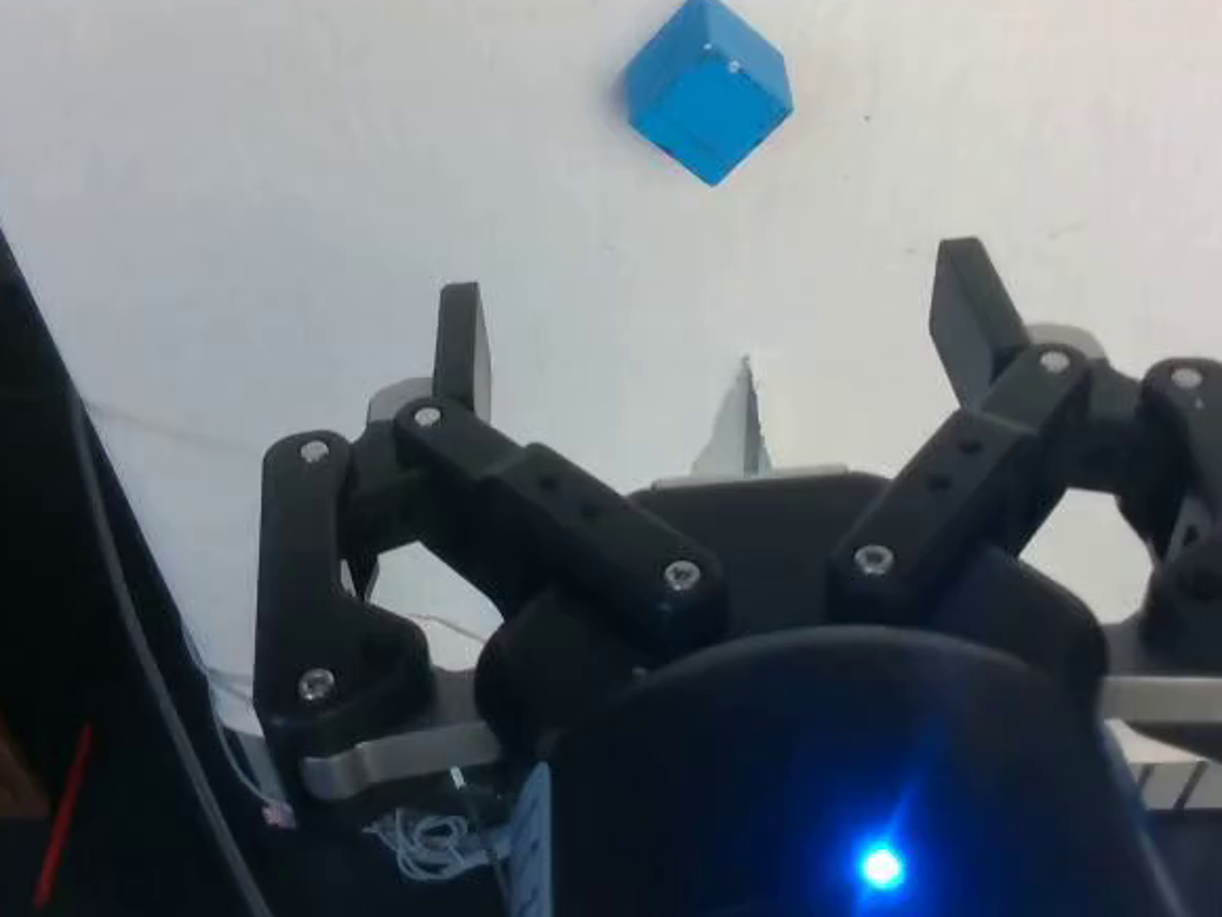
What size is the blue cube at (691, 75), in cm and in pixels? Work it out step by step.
True size ≈ 6.6 cm
Edge pixels: (651, 39), (761, 138)
Apparent size = √((761 − 651)² + (138 − 39)²) = 148 px
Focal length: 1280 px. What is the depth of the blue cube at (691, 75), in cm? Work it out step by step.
Depth = focal length × true size / apparent size = 1280 × 6.6 / 148 = 57.1 cm
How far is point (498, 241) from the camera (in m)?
0.642
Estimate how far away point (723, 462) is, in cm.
75.5
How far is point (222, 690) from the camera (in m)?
0.944
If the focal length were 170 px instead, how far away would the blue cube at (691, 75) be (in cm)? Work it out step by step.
Depth = focal length × true size / apparent size = 170 × 6.6 / 148 = 7.6 cm
